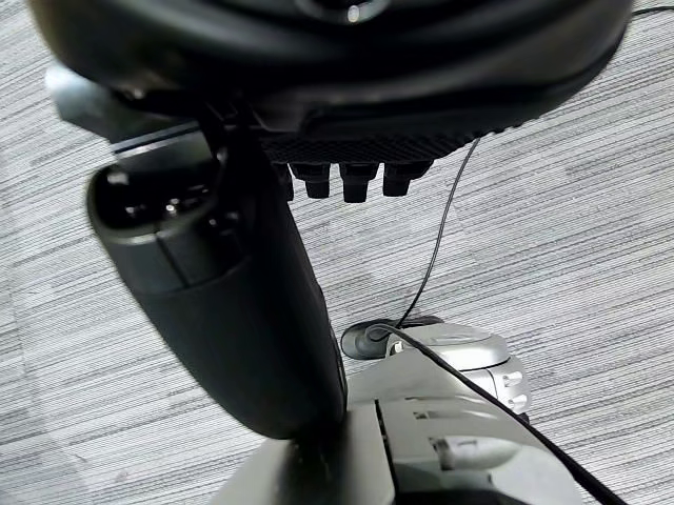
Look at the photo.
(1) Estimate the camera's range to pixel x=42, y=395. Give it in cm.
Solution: Approximately 73.3 cm.
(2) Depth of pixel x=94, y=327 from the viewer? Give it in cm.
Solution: Approximately 72.5 cm.
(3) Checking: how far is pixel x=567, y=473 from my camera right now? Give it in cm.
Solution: Approximately 9.8 cm.
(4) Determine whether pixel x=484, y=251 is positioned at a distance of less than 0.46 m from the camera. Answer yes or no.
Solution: No.
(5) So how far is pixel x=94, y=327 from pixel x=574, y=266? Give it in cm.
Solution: Approximately 101.2 cm.
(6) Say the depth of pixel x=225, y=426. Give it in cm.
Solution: Approximately 66.8 cm.
